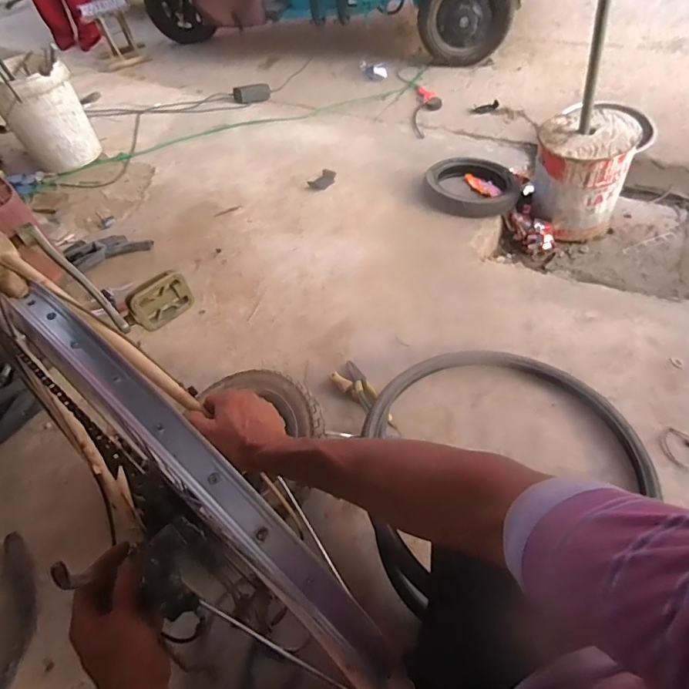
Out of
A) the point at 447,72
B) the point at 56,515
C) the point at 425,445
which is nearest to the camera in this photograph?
the point at 425,445

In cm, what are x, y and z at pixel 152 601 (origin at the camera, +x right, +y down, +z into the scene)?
(-18.0, 24.0, 42.7)

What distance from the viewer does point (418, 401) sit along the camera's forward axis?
43.56 inches

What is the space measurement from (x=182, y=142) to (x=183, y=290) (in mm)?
1604

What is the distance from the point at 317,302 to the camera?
1330 millimetres

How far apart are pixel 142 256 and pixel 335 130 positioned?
45.23 inches

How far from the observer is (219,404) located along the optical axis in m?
0.525

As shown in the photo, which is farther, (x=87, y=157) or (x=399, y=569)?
(x=87, y=157)

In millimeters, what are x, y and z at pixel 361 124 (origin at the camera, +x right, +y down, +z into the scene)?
(81, -1072, 2226)

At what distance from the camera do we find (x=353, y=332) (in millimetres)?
1235

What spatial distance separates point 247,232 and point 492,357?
94.3 cm

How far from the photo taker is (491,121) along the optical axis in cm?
219.7

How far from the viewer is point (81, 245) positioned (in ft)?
5.187

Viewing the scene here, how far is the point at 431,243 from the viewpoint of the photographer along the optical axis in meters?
1.442

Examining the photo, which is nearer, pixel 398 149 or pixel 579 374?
pixel 579 374

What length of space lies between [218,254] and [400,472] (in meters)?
1.286

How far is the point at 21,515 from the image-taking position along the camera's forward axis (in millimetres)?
1055

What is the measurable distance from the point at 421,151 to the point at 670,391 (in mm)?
1415

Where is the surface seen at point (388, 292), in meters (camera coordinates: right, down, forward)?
(0.125, -0.150, 1.316)

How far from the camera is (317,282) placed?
1.376 meters

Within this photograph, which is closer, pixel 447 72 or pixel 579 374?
pixel 579 374

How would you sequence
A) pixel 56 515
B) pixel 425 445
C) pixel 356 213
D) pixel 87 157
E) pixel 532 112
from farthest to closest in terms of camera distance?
pixel 532 112 → pixel 87 157 → pixel 356 213 → pixel 56 515 → pixel 425 445

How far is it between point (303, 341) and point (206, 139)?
1.278 meters
